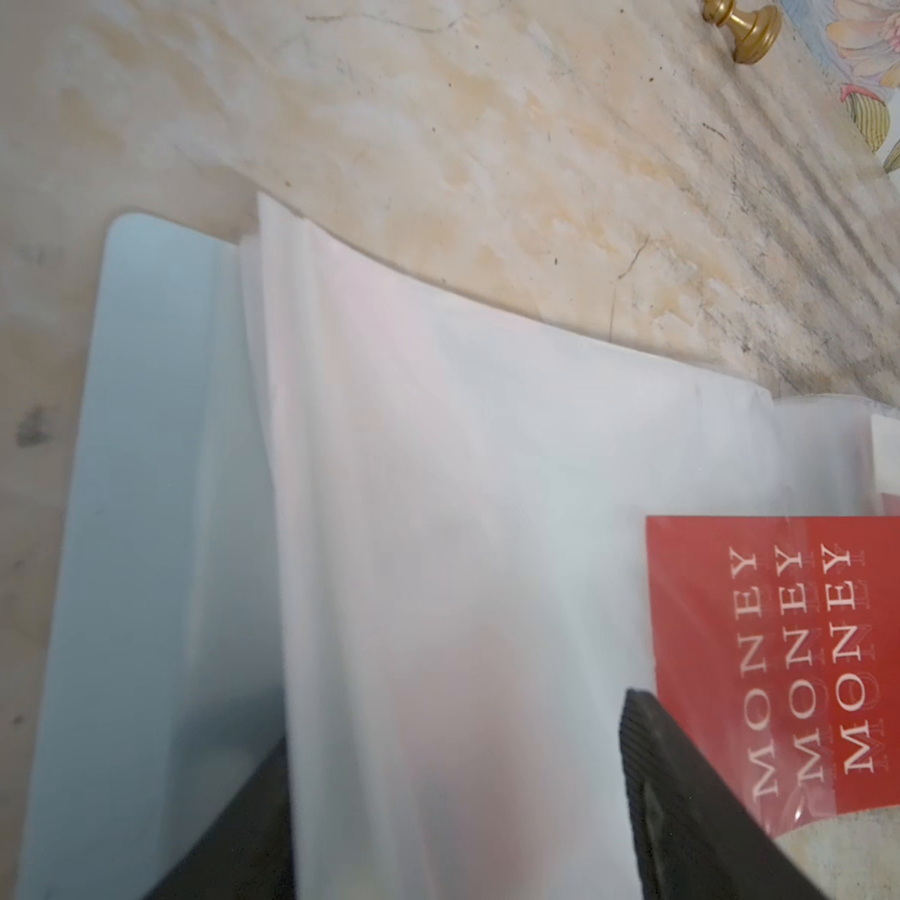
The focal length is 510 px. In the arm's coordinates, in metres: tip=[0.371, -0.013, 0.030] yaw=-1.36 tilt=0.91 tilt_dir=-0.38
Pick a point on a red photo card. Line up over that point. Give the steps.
Red photo card: pixel (816, 620)
Where the gripper would land: (429, 701)
Gap right in the picture ≈ 0.121 m
Gap up in the picture ≈ 0.012 m
Picture right, in the arm's axes = (cos(yaw), sin(yaw)) = (cos(-1.36), sin(-1.36)) = (0.209, -0.978)
Picture up, in the arm's axes = (-sin(yaw), cos(yaw)) = (0.978, 0.209)
Move = gap right · picture right + gap up · picture up = 0.121 · (0.209, -0.978) + 0.012 · (0.978, 0.209) = (0.037, -0.116) m
Goal = tip + move = (0.371, -0.013) + (0.037, -0.116) = (0.408, -0.129) m
Length of the move = √(0.037² + (-0.116)²) = 0.122 m
Lined up before moving (within 0.02 m)? 0.122 ≥ 0.02, so no
